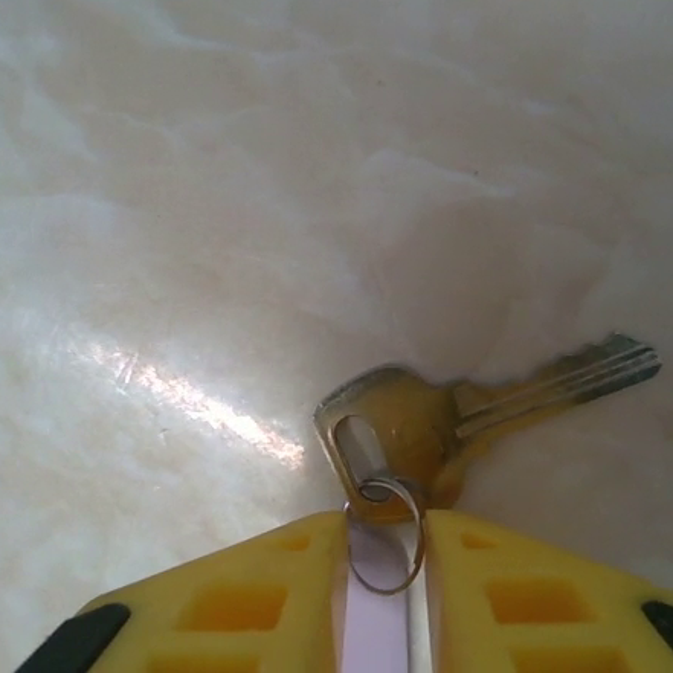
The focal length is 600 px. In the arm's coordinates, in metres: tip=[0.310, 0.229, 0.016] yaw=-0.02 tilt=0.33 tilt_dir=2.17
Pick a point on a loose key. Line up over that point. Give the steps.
Loose key: at (463, 412)
Where the gripper would land: (393, 521)
Gap right in the picture ≈ 0.011 m
Gap up in the picture ≈ 0.019 m
Picture right, in the arm's axes = (cos(yaw), sin(yaw)) = (cos(-0.02), sin(-0.02)) = (1.000, -0.020)
Picture up, in the arm's axes = (-sin(yaw), cos(yaw)) = (0.020, 1.000)
Move = gap right × picture right + gap up × picture up = 0.011 × (1.000, -0.020) + 0.019 × (0.020, 1.000) = (0.011, 0.019) m
Target = tip + move = (0.310, 0.229) + (0.011, 0.019) = (0.321, 0.248) m
Distance to move = √(0.011² + 0.019²) = 0.022 m
Lined up already (within 0.02 m)? 0.022 ≥ 0.02, so no
